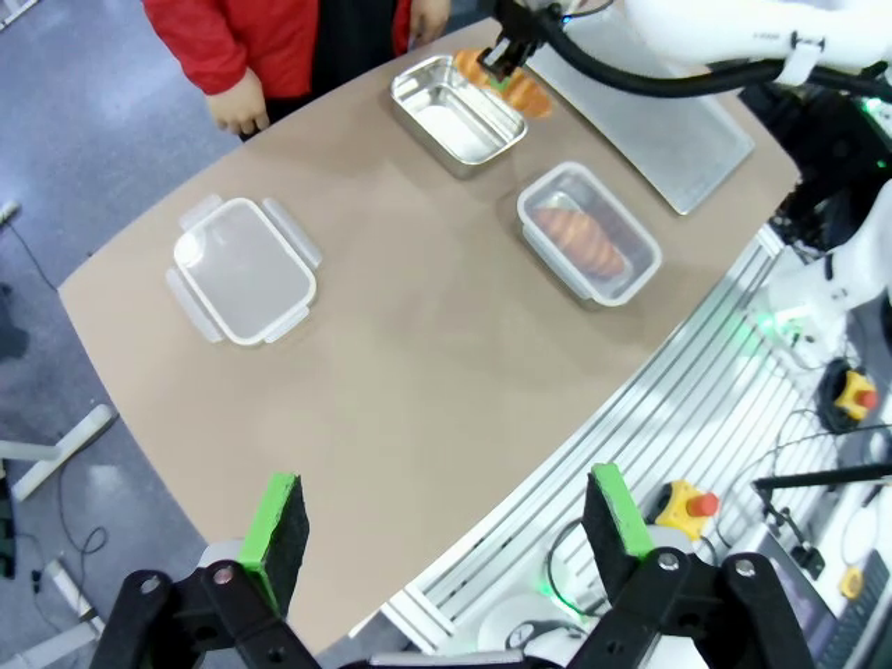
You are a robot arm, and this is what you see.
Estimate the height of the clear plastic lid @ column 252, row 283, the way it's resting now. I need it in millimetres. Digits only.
15
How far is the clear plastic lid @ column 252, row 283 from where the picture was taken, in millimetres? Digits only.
597
